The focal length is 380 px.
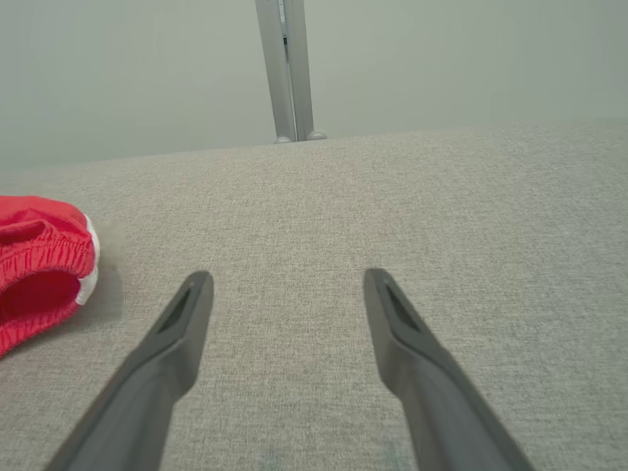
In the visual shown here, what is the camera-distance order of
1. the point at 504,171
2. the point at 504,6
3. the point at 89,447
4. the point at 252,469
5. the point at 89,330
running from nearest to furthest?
the point at 89,447
the point at 252,469
the point at 89,330
the point at 504,171
the point at 504,6

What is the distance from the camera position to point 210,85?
0.642 meters

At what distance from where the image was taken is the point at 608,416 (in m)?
0.155

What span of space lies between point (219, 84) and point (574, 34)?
535 millimetres

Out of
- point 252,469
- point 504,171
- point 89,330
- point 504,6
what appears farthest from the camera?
point 504,6

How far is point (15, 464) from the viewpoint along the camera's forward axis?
0.144 metres

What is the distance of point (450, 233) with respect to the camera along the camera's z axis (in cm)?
24.6

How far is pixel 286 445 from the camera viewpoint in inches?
5.86

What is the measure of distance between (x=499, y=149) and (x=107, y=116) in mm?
639

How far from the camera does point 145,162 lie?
1.308 ft

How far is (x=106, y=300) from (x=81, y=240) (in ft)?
0.142

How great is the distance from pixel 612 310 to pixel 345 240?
5.46 inches

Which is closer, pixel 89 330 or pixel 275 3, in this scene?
pixel 89 330

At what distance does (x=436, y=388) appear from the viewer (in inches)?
2.89

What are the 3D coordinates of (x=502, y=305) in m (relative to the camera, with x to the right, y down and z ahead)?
(0.094, 0.035, 0.199)

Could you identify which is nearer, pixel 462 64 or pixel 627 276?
pixel 627 276

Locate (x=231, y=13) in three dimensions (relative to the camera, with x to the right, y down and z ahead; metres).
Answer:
(-0.128, -0.344, 0.588)

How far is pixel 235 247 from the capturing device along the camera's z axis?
9.74 inches

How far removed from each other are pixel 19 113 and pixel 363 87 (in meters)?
0.629

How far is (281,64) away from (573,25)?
0.422m

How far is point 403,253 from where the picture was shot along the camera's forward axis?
9.18 inches

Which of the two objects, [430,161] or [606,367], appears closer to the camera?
[606,367]

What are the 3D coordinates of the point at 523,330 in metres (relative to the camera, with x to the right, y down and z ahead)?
(0.098, 0.045, 0.187)
